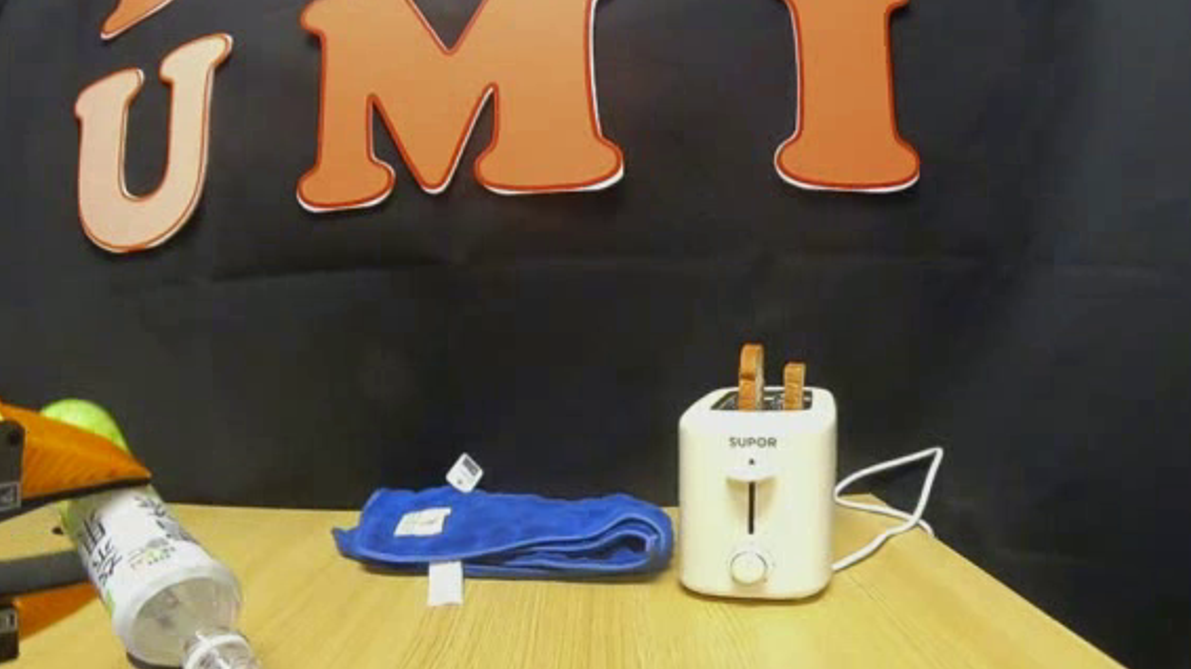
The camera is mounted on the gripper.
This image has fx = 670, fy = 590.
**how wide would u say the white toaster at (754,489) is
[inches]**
4.5 in

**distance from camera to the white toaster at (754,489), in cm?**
46.5 cm

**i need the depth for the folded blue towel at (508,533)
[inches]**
23.7 in

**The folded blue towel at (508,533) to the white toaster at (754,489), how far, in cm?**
24.5 cm

